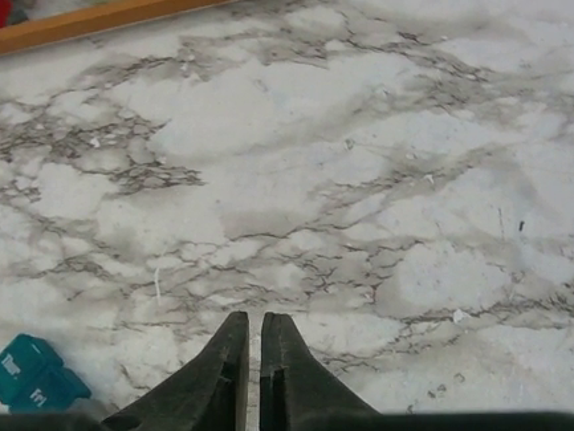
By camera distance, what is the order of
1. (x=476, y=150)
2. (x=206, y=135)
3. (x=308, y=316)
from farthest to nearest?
1. (x=206, y=135)
2. (x=476, y=150)
3. (x=308, y=316)

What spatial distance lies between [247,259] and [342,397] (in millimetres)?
259

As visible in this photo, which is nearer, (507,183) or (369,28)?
(507,183)

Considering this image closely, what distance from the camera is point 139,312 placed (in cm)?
33.8

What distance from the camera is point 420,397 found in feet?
0.984

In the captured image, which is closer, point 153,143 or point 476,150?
point 476,150

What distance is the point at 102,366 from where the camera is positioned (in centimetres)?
32.9

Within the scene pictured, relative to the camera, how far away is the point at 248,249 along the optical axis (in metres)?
0.343

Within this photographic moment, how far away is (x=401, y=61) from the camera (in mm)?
374

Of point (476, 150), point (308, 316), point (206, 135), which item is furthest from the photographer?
point (206, 135)

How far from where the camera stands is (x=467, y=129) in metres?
0.352

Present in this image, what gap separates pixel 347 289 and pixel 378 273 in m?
0.022

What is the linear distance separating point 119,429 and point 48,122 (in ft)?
1.231

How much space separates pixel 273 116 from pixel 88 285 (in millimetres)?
173

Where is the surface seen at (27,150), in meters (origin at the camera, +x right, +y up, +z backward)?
(-0.194, 0.048, -0.389)

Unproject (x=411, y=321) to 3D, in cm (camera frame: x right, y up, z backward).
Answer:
(7.6, -6.5, -31.5)

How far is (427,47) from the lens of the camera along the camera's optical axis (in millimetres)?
375

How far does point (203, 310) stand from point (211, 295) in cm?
1.1

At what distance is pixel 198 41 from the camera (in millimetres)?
401

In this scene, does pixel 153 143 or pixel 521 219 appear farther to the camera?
pixel 153 143

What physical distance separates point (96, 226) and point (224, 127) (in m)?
0.113

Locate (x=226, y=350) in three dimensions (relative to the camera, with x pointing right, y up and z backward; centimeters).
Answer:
(-1.3, -2.8, -10.8)

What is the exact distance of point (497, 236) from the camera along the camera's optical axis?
32.6 centimetres
